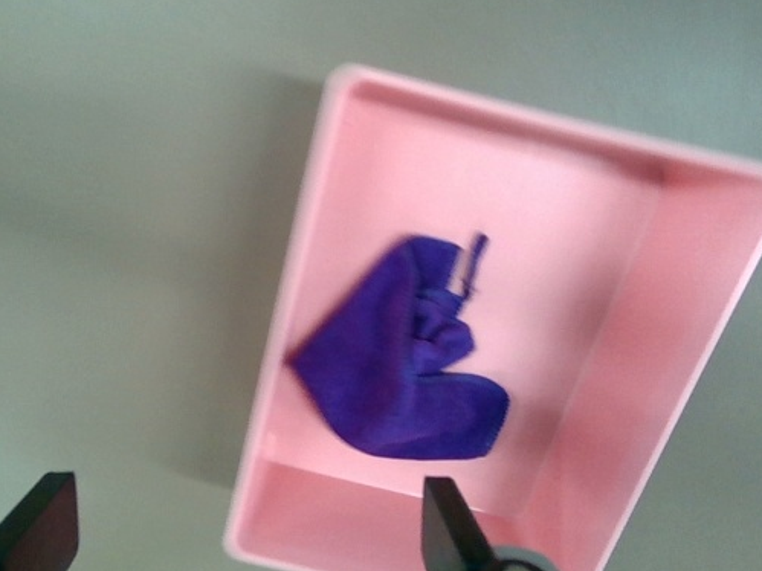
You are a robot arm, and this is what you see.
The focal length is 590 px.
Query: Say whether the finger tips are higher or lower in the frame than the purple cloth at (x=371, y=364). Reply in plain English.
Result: In the frame, the finger tips appear lower than the purple cloth at (x=371, y=364).
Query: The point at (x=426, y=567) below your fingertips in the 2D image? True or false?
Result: True.
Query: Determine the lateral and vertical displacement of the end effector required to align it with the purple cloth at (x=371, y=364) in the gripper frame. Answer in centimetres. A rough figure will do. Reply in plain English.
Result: It's 7 cm right and 4 cm down.
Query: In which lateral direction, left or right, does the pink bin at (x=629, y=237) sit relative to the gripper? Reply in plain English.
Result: Right for the pink bin at (x=629, y=237).
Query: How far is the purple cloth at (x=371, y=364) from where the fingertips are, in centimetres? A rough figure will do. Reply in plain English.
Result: Distance is 27 cm.
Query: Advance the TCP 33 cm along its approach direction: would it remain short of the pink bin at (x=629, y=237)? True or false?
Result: false
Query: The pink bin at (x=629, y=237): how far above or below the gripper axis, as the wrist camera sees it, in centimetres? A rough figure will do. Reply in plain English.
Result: Approximately 6 cm up.
